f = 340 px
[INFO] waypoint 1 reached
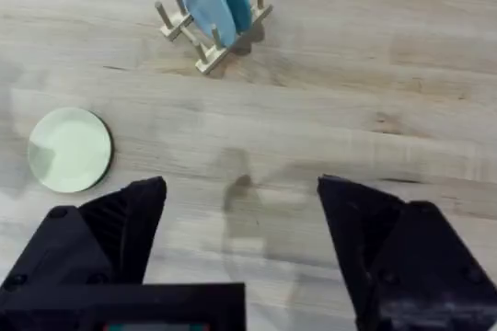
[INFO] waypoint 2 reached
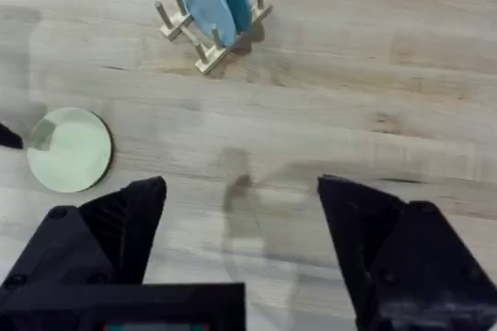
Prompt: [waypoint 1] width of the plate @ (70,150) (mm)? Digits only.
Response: 123

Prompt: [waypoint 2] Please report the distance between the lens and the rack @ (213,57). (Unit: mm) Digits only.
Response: 437

